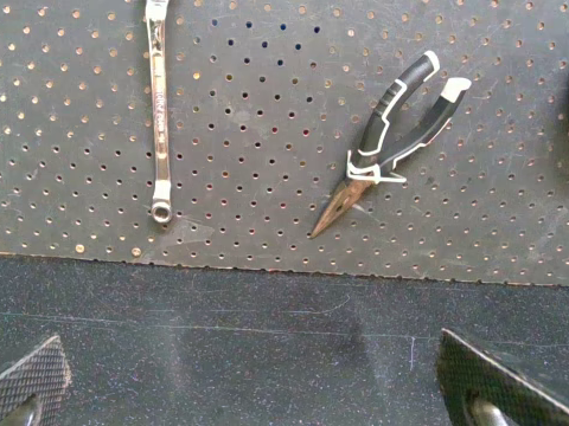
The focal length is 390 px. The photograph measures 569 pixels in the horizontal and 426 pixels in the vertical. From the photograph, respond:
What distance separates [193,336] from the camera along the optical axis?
282 millimetres

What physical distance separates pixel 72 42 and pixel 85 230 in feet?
0.51

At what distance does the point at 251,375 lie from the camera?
261mm

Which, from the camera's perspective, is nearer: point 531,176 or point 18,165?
point 18,165

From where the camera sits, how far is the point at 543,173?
35.2cm

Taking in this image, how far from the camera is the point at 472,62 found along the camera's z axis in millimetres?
314

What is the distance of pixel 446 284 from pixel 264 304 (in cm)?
17.8

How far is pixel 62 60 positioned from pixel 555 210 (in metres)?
0.43

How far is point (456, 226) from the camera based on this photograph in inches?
14.34

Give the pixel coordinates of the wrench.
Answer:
[158, 113]

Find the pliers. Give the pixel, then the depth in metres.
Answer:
(375, 133), 0.294 metres

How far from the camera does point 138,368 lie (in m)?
0.25

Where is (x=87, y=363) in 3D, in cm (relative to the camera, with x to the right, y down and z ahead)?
(-13.5, 10.4, 24.8)

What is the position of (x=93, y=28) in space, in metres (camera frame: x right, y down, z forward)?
(-0.144, -0.139, 0.274)

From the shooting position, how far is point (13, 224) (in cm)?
31.9

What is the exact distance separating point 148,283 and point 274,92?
193 millimetres

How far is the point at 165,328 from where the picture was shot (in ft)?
0.94

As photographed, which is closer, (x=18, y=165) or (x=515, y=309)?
(x=18, y=165)

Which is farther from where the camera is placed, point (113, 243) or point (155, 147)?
point (113, 243)
